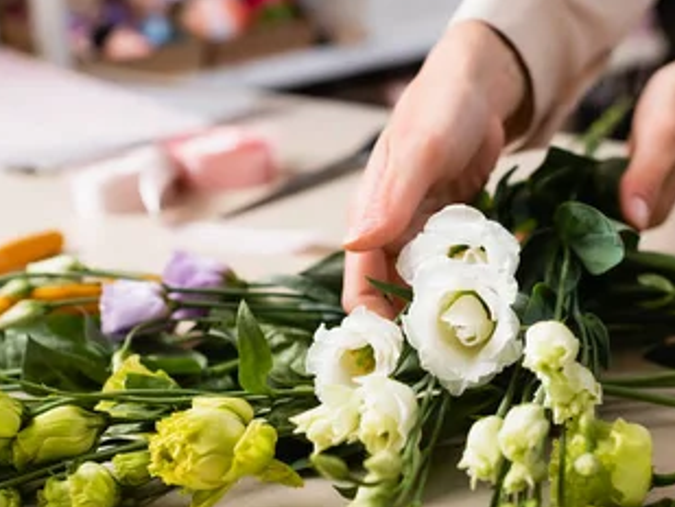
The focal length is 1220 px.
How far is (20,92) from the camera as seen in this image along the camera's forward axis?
1164 millimetres

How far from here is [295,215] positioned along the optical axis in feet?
2.70

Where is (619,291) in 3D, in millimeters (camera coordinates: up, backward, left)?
(-17, -552, -127)

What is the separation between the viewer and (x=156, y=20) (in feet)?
4.68

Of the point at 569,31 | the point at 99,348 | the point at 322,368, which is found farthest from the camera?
the point at 569,31

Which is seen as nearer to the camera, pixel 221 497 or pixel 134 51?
pixel 221 497

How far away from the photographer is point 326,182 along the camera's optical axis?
2.92ft

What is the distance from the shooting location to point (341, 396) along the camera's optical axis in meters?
0.41

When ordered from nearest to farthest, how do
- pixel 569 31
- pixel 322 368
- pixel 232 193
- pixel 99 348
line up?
1. pixel 322 368
2. pixel 99 348
3. pixel 569 31
4. pixel 232 193

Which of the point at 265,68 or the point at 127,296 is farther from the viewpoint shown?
the point at 265,68

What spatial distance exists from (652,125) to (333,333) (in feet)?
0.97

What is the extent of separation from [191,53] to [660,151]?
2.87ft

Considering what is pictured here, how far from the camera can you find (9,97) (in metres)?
1.15

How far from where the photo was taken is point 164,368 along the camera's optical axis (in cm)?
50

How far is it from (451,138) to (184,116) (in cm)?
54

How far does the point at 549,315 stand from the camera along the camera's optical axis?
1.52 ft

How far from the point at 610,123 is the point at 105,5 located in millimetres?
894

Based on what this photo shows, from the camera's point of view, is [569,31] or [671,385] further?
[569,31]

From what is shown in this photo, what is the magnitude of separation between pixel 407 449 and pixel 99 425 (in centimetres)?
12

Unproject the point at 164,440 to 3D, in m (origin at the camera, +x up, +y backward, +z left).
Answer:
(-0.06, -0.41, 0.06)

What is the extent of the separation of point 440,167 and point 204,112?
57 centimetres

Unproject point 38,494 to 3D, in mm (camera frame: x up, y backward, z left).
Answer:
(-89, -448, 110)

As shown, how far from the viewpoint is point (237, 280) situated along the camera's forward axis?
57 centimetres
